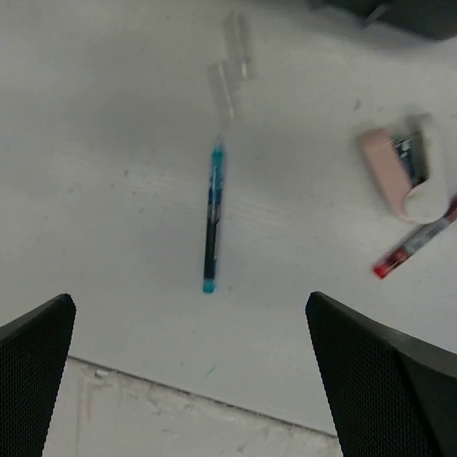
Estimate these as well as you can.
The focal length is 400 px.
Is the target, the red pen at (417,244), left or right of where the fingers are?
Right

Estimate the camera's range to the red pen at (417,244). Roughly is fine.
0.27 m

